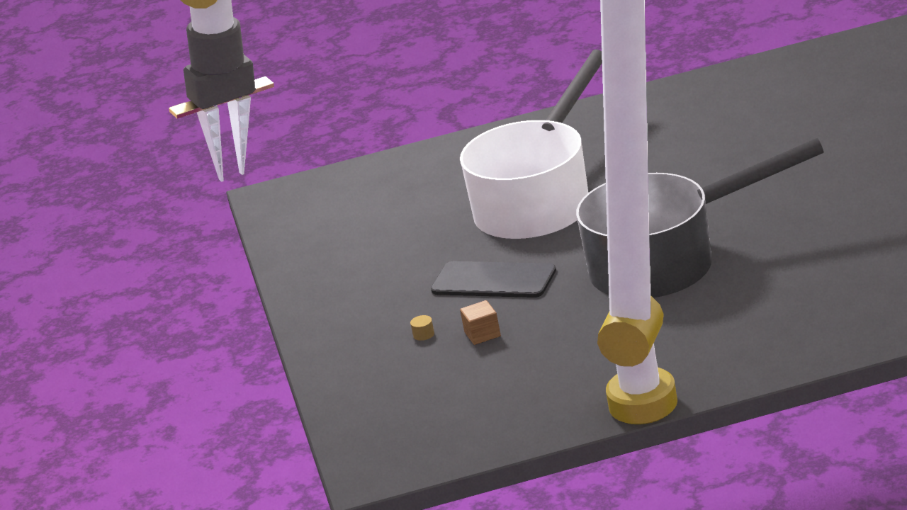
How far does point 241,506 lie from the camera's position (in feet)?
15.06

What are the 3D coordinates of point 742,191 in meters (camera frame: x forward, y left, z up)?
(3.637, -0.400, 0.088)

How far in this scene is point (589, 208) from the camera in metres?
3.51

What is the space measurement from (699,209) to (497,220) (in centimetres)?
33.2

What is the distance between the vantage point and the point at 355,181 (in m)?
3.86

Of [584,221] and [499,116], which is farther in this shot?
[499,116]

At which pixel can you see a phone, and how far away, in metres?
[494,279], 3.530 metres

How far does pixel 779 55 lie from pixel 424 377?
36.71 inches

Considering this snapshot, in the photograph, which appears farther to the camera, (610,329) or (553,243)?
(553,243)

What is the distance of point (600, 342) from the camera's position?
314.3 cm

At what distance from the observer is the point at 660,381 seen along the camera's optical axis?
3195mm

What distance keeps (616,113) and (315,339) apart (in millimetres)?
684

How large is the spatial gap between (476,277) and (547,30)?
2.58m

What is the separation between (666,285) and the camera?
3.43m

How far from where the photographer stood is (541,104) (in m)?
5.74

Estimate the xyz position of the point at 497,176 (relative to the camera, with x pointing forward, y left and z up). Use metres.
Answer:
(3.750, -0.062, 0.111)

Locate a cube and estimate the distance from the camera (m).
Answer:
(480, 322), 3.396 m

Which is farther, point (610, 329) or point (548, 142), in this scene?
point (548, 142)

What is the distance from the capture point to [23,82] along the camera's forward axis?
6317 millimetres
